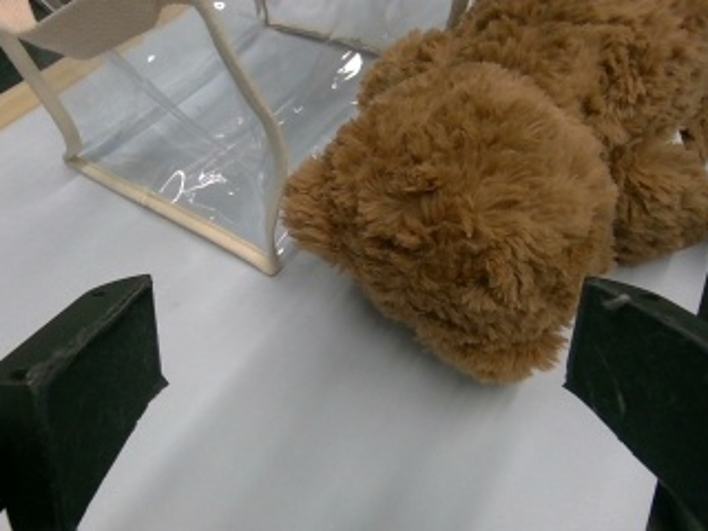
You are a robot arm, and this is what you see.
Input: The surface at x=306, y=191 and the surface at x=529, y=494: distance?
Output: 6.7 in
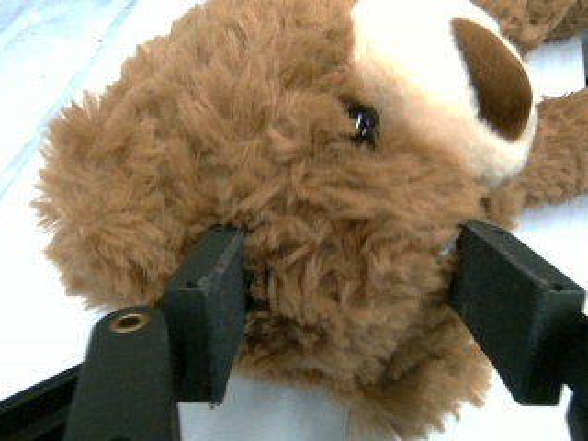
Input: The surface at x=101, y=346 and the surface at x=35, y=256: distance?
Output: 6.4 in
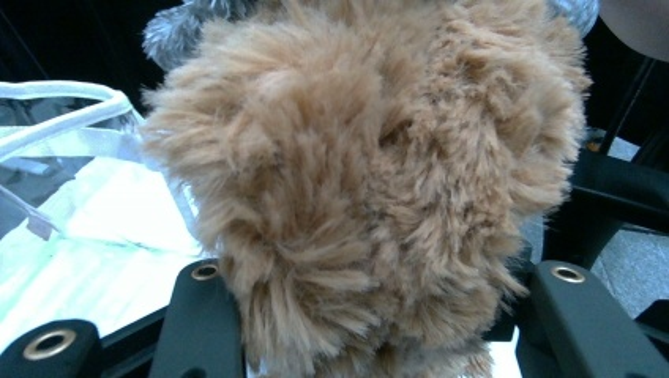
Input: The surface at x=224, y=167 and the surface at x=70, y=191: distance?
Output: 19.4 in
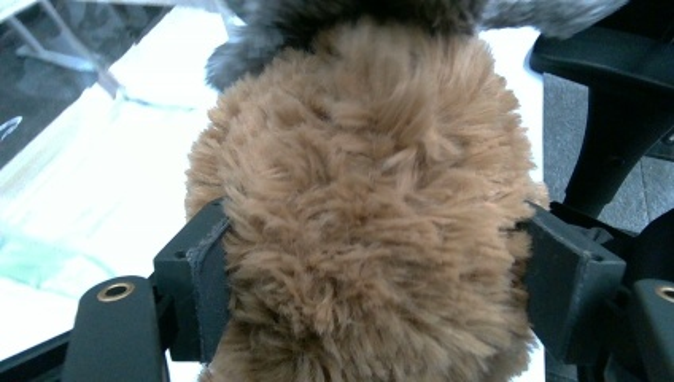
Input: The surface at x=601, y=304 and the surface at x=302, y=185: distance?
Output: 2.5 in
